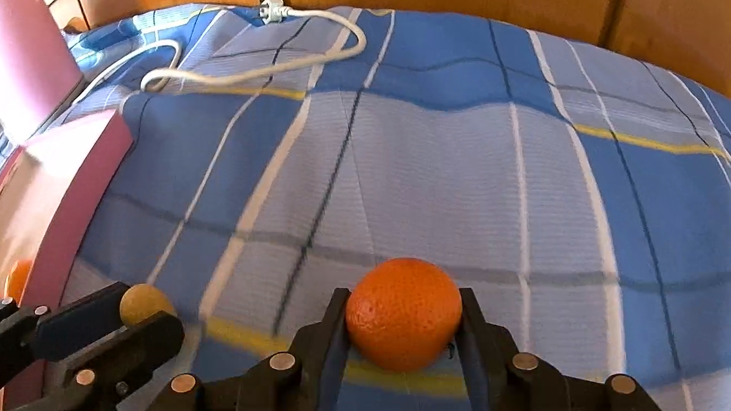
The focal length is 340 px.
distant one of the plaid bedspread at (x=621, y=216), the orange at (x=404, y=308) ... The plaid bedspread
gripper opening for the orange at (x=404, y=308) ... 33 mm
